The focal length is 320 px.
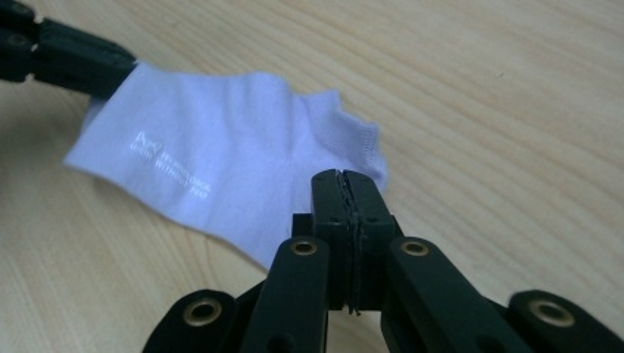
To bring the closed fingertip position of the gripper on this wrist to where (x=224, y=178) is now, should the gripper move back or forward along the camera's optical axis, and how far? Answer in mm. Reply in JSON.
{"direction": "forward", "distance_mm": 25}

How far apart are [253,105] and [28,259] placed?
0.126m

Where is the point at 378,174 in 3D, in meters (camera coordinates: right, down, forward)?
(0.027, -0.001, 0.130)

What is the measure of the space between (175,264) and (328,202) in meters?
0.084

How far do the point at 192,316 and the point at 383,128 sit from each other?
0.122 m

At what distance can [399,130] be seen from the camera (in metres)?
0.152

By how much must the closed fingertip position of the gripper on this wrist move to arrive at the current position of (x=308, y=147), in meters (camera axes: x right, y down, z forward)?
(-0.010, -0.019, 0.031)

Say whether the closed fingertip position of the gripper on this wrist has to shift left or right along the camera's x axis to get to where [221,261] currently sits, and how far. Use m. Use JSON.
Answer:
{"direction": "left", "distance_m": 0.046}

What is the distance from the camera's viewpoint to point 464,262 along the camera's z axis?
0.392ft

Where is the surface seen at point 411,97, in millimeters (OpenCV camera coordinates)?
(50, -39, 160)

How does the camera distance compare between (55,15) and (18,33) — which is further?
(55,15)

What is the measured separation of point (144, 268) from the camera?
5.38 inches

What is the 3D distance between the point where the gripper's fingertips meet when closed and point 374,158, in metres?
0.026

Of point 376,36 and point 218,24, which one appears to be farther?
point 218,24

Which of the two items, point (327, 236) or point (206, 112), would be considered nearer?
point (327, 236)

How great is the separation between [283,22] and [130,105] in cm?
10.7

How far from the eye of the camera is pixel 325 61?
181mm

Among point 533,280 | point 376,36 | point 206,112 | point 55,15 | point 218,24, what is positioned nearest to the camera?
point 533,280

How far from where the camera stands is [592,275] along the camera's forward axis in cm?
11.2

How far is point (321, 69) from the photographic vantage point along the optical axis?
0.586 feet

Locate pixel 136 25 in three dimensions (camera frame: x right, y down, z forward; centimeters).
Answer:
(-12.5, -10.7, 22.6)

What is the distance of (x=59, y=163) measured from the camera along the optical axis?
172 millimetres

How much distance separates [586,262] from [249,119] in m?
0.147

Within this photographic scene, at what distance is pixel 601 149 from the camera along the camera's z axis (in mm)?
133

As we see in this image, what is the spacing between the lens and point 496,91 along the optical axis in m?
0.155

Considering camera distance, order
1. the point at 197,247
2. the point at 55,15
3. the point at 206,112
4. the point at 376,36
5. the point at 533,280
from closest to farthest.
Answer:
the point at 533,280 < the point at 197,247 < the point at 206,112 < the point at 376,36 < the point at 55,15

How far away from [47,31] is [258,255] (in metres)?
0.140
